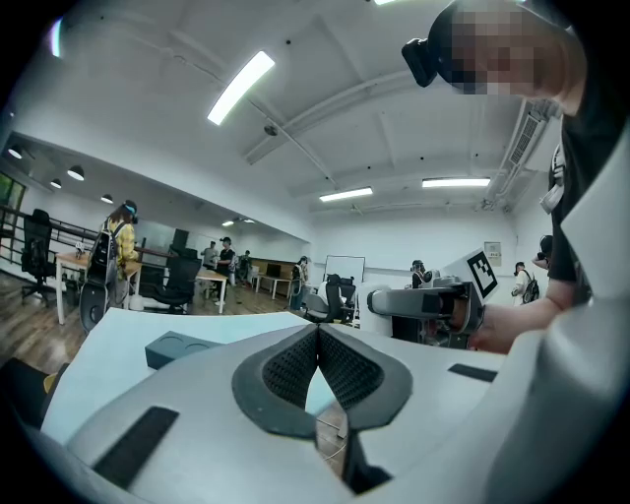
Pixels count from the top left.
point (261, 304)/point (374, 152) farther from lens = point (261, 304)
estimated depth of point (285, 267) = 18.1 ft
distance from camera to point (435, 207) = 10.5 ft
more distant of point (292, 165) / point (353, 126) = point (292, 165)
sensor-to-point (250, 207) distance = 10.6 ft
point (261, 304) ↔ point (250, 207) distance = 8.3 ft
